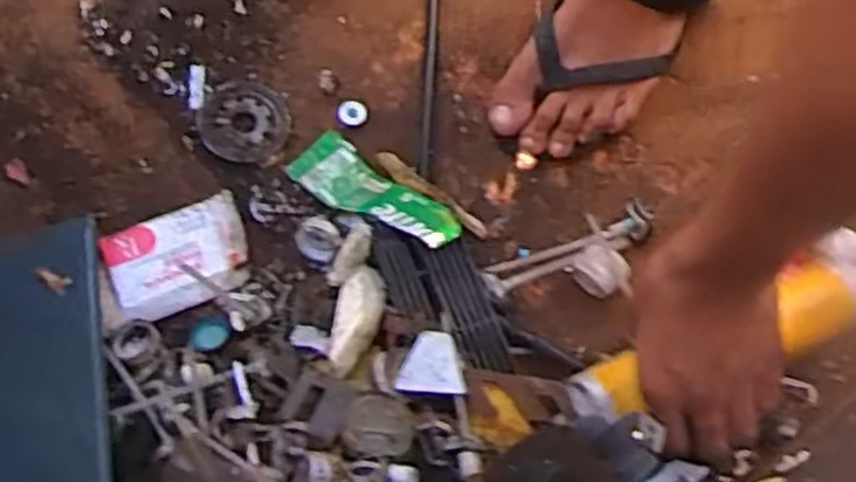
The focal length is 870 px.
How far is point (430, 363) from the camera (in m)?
0.536
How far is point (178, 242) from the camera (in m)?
0.579
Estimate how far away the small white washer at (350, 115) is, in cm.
65.0
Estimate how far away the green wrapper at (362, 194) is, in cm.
61.6
